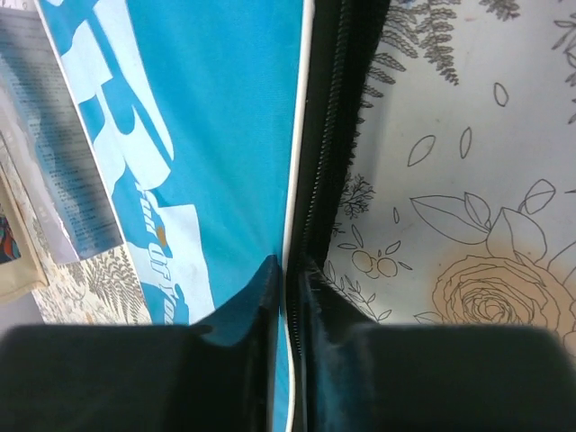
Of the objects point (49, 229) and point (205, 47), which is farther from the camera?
point (49, 229)

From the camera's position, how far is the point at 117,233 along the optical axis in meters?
0.257

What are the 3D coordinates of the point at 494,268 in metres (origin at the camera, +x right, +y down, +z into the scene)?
(0.063, 0.015, 0.109)

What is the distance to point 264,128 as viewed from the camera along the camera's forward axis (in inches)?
5.41

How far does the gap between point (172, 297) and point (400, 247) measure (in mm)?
158

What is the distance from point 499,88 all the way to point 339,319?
0.243 feet

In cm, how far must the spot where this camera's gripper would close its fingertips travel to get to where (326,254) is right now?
1.7

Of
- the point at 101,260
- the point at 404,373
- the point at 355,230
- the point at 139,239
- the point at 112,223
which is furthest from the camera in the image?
the point at 101,260

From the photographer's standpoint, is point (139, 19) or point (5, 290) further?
point (5, 290)

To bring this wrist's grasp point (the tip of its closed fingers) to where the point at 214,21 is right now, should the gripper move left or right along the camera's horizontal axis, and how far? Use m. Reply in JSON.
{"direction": "left", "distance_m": 0.027}

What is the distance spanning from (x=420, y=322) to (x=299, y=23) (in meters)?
0.114

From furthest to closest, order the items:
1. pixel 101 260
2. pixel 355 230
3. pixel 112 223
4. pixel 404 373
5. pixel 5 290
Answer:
pixel 5 290 → pixel 101 260 → pixel 112 223 → pixel 355 230 → pixel 404 373

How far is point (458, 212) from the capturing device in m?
0.111

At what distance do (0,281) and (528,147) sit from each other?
607 mm

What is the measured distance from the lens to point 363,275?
14.3cm

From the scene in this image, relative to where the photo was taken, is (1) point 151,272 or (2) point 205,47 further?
(1) point 151,272

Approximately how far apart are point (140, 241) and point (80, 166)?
0.240ft

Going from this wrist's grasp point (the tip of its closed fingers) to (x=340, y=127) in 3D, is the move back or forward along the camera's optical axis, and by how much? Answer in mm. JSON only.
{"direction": "back", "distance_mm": 27}

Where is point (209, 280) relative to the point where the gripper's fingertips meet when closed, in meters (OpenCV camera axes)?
(-0.044, 0.014, 0.047)

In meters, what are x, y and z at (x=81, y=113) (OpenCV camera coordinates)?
(-0.124, -0.063, 0.206)

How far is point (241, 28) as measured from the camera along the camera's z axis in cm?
12.6

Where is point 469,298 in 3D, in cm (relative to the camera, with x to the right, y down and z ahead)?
(6.0, 2.6, 11.7)

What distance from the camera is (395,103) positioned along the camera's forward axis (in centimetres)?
11.2

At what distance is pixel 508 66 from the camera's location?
0.090 metres

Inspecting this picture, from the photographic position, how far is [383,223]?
0.129 metres

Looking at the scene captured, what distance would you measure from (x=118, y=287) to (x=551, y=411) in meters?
0.355

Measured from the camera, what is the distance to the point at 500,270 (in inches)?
4.26
